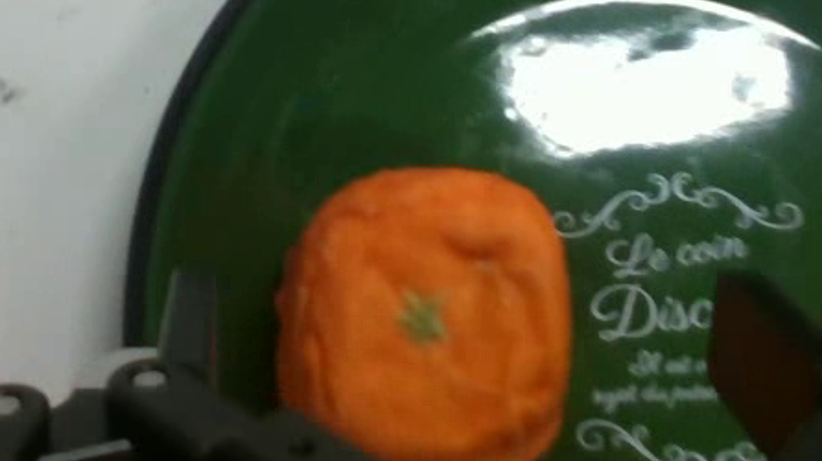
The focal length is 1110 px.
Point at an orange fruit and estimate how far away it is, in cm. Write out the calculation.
Position in the image: (428, 336)
Edges: (281, 322), (570, 322)
Apparent size = 570 − 281 = 289 px
Actual size ≈ 5.3 cm
Depth = focal length × actual size / apparent size = 1110 × 5.3 / 289 = 20.4 cm
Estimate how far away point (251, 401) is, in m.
0.230
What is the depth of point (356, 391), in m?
0.195
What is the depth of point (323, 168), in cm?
24.6
